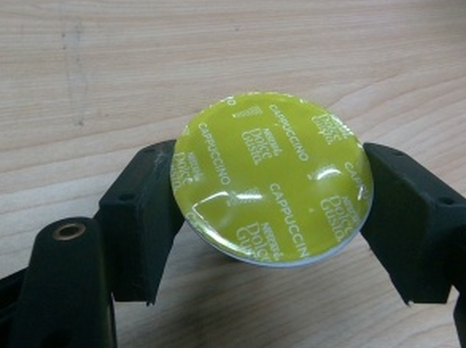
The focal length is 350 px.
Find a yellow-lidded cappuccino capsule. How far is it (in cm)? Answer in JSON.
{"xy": [272, 177], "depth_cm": 9.0}
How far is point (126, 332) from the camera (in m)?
0.12
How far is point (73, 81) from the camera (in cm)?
17.2
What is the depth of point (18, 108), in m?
0.16
